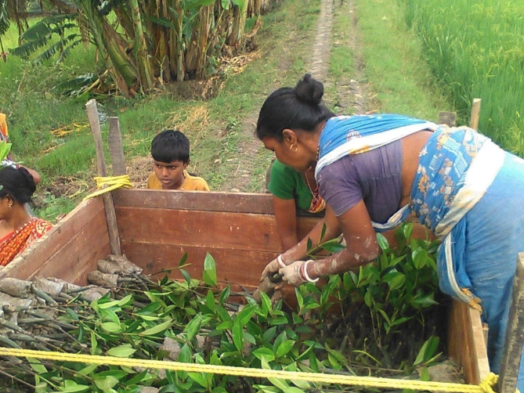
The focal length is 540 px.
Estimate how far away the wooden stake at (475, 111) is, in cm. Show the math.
Edge pixels: (477, 97), (473, 128)
Physical span ≈ 14.0 cm
Apparent span = √((477 - 473)² + (128 - 97)²) = 31 px
Depth = focal length · physical span / apparent span = 540 · 14.0 / 31 = 243.9 cm
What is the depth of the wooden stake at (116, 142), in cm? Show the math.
Edge pixels: (111, 116), (120, 175)
Physical span ≈ 29.8 cm
Apparent span = √((120 - 111)² + (175 - 116)²) = 60 px
Depth = focal length · physical span / apparent span = 540 · 29.8 / 60 = 268.2 cm
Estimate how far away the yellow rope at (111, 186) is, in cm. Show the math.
Edge pixels: (83, 199), (132, 186)
Physical span ≈ 24.9 cm
Apparent span = √((132 - 83)² + (199 - 186)²) = 51 px
Depth = focal length · physical span / apparent span = 540 · 24.9 / 51 = 263.6 cm
